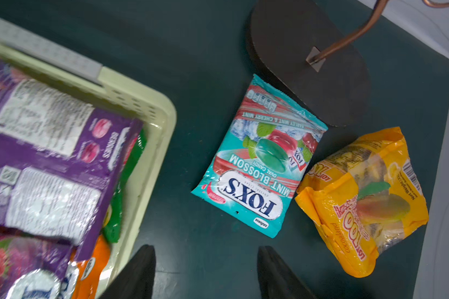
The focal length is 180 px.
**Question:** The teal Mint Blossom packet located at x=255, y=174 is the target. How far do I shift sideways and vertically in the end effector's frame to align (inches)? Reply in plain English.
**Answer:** The alignment correction needed for the teal Mint Blossom packet located at x=255, y=174 in the end effector's frame is 2.6 in right and 1.8 in down.

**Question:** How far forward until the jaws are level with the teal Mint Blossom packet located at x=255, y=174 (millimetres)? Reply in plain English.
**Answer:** The forward offset of the teal Mint Blossom packet located at x=255, y=174 from the gripper's fingertips along the approach axis is 142 mm.

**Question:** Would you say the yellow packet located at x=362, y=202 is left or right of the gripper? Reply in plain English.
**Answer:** With respect to the fingers, the yellow packet located at x=362, y=202 is located on the right.

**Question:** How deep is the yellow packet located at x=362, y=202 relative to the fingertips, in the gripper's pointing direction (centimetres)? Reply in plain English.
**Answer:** The yellow packet located at x=362, y=202 lies ahead of the gripper tips, along the gripper axis, by 12.8 cm.

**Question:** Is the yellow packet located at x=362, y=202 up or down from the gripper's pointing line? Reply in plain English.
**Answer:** In the gripper frame, the vertical direction toward the yellow packet located at x=362, y=202 is down.

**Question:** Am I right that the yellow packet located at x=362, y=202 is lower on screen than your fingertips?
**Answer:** No.

